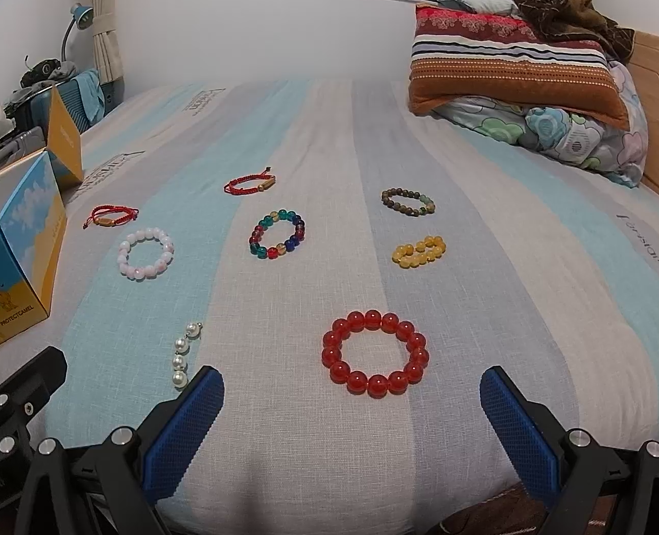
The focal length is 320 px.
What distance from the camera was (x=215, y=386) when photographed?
0.337 feet

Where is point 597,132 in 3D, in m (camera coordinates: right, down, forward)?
(0.695, -0.374, 0.546)

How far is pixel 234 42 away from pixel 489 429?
1418 millimetres

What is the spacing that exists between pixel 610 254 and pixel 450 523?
40.9cm

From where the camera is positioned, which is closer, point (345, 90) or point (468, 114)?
point (468, 114)

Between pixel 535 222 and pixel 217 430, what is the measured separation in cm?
44.0

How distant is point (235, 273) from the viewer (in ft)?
0.90

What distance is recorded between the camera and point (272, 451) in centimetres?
16.4

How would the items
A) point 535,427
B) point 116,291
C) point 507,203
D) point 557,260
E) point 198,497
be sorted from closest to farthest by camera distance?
point 535,427
point 198,497
point 116,291
point 557,260
point 507,203

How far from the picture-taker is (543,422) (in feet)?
0.21

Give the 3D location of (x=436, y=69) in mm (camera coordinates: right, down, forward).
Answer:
(289, -571, 733)

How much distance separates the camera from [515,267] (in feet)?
0.96

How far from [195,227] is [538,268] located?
384 mm

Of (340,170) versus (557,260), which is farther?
(340,170)

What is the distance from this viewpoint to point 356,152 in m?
0.54

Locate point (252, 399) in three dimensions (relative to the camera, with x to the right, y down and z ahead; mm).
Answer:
(-52, 85, 189)

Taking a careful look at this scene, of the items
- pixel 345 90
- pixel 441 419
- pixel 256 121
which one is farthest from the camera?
pixel 345 90

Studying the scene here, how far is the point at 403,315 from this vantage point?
0.24 m

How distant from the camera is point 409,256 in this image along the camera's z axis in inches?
11.91

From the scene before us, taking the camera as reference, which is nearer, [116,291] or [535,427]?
[535,427]

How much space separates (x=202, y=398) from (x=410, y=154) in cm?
55.5

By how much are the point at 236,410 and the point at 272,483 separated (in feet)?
0.17

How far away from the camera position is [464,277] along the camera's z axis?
27.8 centimetres
